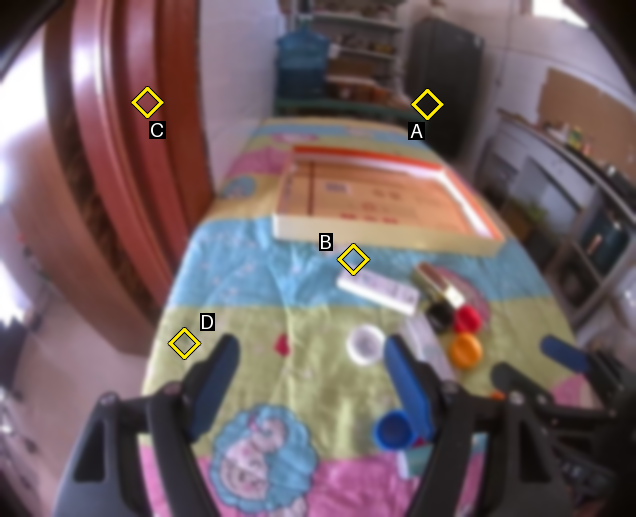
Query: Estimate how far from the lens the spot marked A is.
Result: About 165.7 centimetres.
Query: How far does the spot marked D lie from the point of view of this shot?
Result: About 17.6 centimetres.
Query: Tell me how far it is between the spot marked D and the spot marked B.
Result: About 17.9 centimetres.
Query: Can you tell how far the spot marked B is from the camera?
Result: About 24.9 centimetres.
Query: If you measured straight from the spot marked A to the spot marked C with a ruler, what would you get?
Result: About 234.5 centimetres.
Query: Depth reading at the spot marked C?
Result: About 15.8 centimetres.
